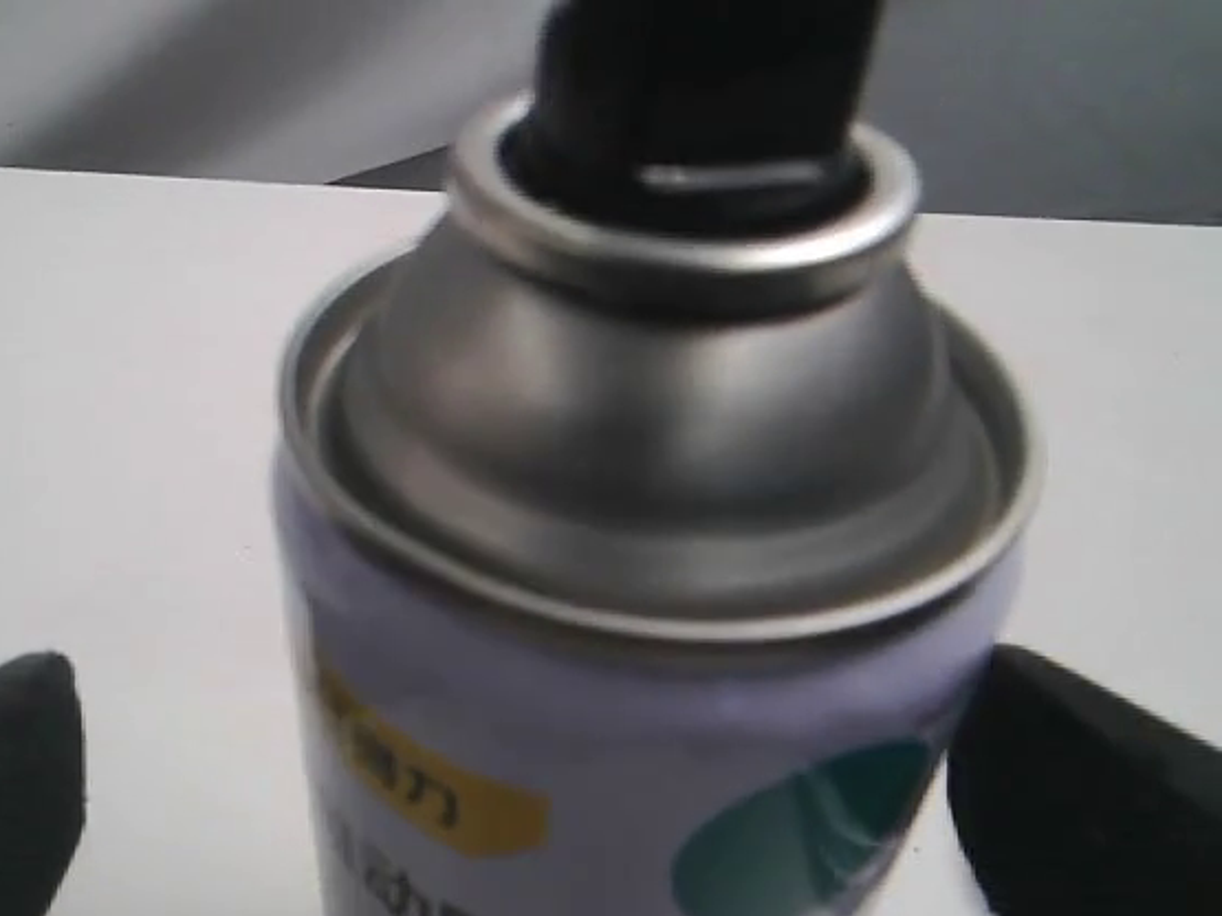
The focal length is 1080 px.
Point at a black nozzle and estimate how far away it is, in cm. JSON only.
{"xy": [685, 115], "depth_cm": 6.7}
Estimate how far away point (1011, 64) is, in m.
0.635
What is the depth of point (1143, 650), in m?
0.243
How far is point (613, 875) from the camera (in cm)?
7.7
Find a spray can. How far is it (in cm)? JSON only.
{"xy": [657, 494], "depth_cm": 6.8}
